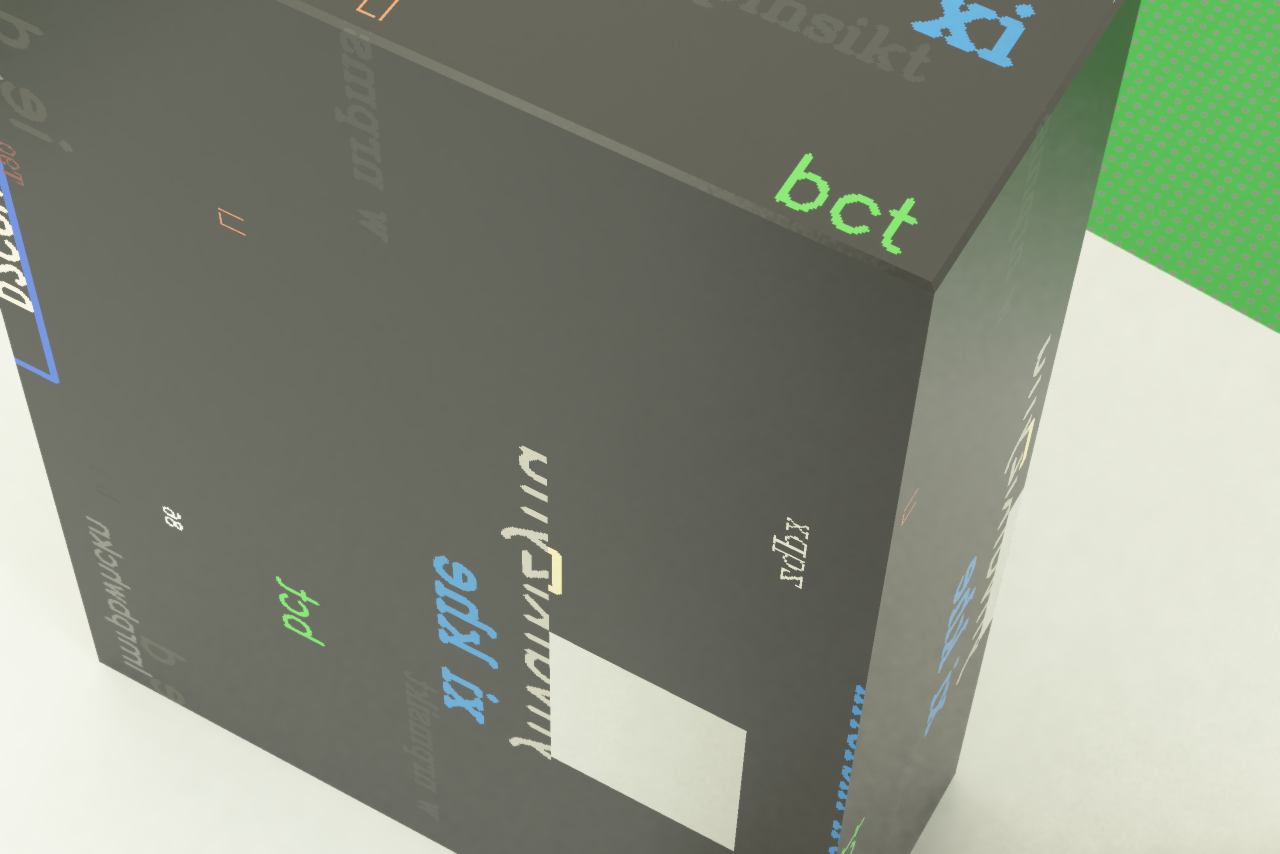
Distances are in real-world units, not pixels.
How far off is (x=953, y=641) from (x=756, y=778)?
0.138ft

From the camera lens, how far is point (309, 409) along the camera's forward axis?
1.310 feet

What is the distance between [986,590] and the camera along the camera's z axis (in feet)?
1.44

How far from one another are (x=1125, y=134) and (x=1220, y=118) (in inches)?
2.39

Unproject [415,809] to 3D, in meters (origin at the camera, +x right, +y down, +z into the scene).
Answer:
(-0.040, 0.069, 0.490)

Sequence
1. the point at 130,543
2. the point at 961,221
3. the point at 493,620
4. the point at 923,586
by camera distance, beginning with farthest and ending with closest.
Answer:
the point at 130,543
the point at 493,620
the point at 923,586
the point at 961,221

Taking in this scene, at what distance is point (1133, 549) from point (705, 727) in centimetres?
15.6

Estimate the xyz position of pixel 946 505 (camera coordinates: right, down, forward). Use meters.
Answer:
(0.042, 0.011, 0.371)

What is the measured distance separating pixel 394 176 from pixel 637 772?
0.13m

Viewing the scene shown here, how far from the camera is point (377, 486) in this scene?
406mm

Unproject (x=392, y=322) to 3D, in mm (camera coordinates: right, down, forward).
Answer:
(-33, -14, 369)

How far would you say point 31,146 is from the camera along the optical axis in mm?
385

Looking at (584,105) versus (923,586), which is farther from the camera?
(923,586)

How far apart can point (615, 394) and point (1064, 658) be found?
19.5 cm

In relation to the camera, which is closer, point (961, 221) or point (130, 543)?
point (961, 221)

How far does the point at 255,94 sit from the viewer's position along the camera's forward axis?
0.34 metres

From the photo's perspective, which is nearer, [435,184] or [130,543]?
[435,184]

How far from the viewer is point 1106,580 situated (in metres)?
0.53

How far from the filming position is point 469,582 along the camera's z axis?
41.4 cm

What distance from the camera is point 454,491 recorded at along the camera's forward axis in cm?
39.5

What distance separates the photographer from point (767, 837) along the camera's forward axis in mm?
425

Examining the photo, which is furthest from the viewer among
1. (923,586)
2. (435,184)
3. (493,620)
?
(493,620)

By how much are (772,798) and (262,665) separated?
0.11 metres
